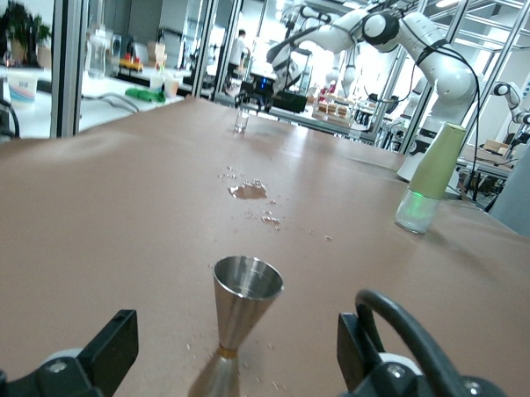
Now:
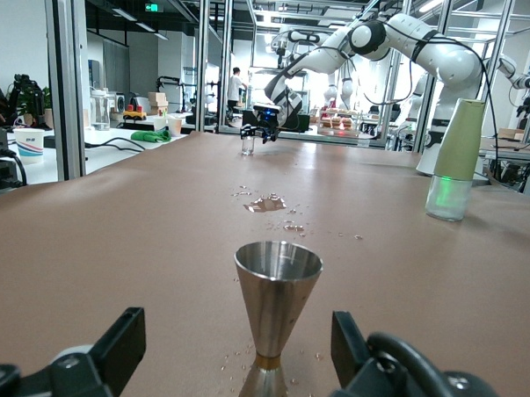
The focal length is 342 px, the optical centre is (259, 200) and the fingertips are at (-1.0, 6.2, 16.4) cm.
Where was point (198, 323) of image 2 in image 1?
[172, 303]
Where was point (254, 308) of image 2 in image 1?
[223, 314]
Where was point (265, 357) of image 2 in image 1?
[226, 349]
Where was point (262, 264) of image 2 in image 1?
[234, 274]
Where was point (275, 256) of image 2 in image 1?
[247, 269]
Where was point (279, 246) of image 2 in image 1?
[251, 261]
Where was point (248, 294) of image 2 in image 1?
[220, 302]
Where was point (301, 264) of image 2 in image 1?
[267, 280]
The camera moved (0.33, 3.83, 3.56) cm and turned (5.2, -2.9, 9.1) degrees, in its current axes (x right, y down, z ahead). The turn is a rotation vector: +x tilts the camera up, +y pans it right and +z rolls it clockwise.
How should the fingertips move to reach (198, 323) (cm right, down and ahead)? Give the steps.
In image 1: (172, 303)
Lens distortion: small
Corrected for the turn = (172, 303) rotated by (-5.2, 2.9, -9.1) degrees = (208, 348)
Disparity in y = 348 - 323 = 25 px
Pixels from centre = 348 - 200 = 148 px
Depth = (focal length * move down - pixels from centre * move ahead) / disparity = (342 * 3.83 - 148 * 3.56) / 25 = (1309.86 - 526.88) / 25 = 782.98 / 25 = 31.3 cm
Right of the camera = (x - centre x) * depth / focal length = (198 - 259) * 31.3 / 342 = -5.6 cm
Down from the camera = (y - centre y) * depth / focal length = (323 - 200) * 31.3 / 342 = 11.3 cm
From the fingertips = (right, down, depth) - fingertips = (-5.6, 11.3, 31.3) - (-1.0, 6.2, 16.4) = (-4.6, 5.1, 14.9) cm
If I closed now, would that point be between the fingertips? no
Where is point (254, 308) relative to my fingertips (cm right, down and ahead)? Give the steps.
In image 1: (223, 314)
Lens distortion: small
Corrected for the turn = (223, 314) rotated by (-5.2, 2.9, -9.1) degrees = (261, 352)
Disparity in y = 352 - 308 = 44 px
Pixels from centre = 352 - 200 = 152 px
Depth = (focal length * move down - pixels from centre * move ahead) / disparity = (342 * 3.83 - 152 * 3.56) / 44 = (1309.86 - 541.12) / 44 = 768.74 / 44 = 17.5 cm
Right of the camera = (x - centre x) * depth / focal length = (254 - 259) * 17.5 / 342 = -0.3 cm
Down from the camera = (y - centre y) * depth / focal length = (308 - 200) * 17.5 / 342 = 5.5 cm
From the fingertips = (right, down, depth) - fingertips = (-0.3, 5.5, 17.5) - (-1.0, 6.2, 16.4) = (0.7, -0.7, 1.1) cm
If I closed now, would that point be between the fingertips? maybe
